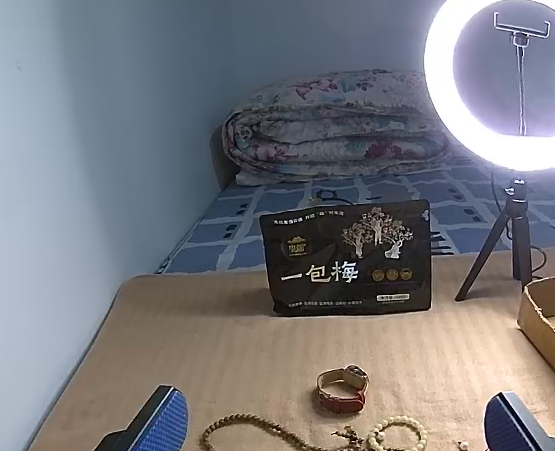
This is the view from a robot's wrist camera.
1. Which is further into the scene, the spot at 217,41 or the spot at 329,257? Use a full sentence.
For the spot at 217,41 versus the spot at 329,257, the deeper object is the spot at 217,41.
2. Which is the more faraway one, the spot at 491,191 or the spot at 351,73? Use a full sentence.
Between the spot at 491,191 and the spot at 351,73, the more distant from the lens is the spot at 351,73.
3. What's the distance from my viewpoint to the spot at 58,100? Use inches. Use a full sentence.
From the lens, the spot at 58,100 is about 22.1 inches away.
